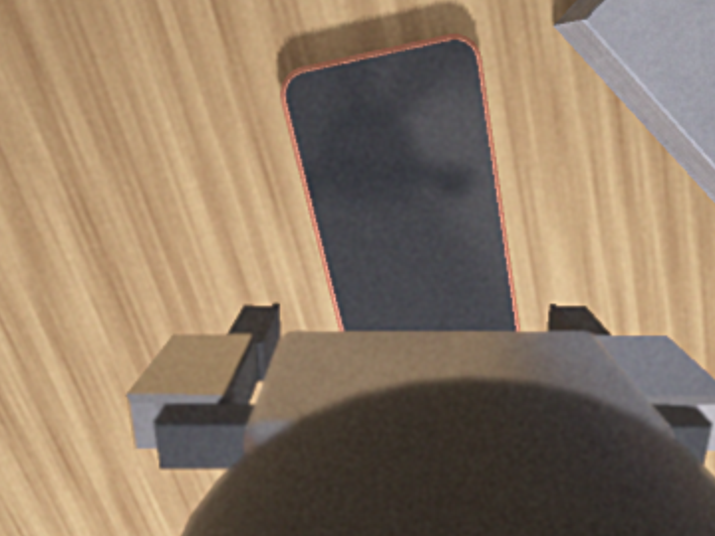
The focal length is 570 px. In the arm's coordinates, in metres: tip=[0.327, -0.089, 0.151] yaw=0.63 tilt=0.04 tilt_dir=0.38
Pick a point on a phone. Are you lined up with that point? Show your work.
Phone: at (404, 187)
Spot straight below the gripper: (392, 233)
Offset right in the picture ≈ 0.004 m
Offset up in the picture ≈ 0.018 m
Picture right, in the arm's axes = (cos(yaw), sin(yaw)) = (cos(0.63), sin(0.63)) = (0.808, 0.589)
Picture up, in the arm's axes = (-sin(yaw), cos(yaw)) = (-0.589, 0.808)
Move = offset right · picture right + offset up · picture up = 0.004 · (0.808, 0.589) + 0.018 · (-0.589, 0.808) = (-0.007, 0.017) m
New position = tip + move = (0.327, -0.089) + (-0.007, 0.017) = (0.320, -0.072) m
Distance to move = √((-0.007)² + 0.017²) = 0.018 m
Lined up (within 0.02 m)? 0.018 < 0.02, so yes
